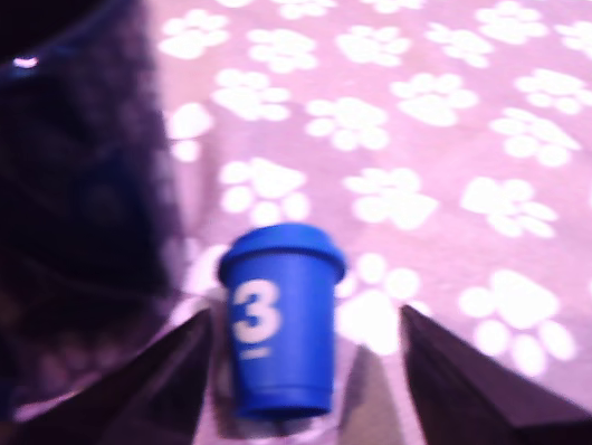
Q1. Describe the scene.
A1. A small blue cup-shaped object marked with a white 3 stands between two dark, blurry gripper fingers. It is on a pinkish surface covered in white paw prints, and a large dark object fills the left side of the view.

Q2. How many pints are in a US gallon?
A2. 8 pints

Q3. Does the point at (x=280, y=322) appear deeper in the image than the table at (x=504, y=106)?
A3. no

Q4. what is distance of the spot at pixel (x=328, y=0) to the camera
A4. About 0.258 m.

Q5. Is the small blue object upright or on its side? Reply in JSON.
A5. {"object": "small blue object", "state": "upright"}

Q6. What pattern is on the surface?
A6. White paw prints

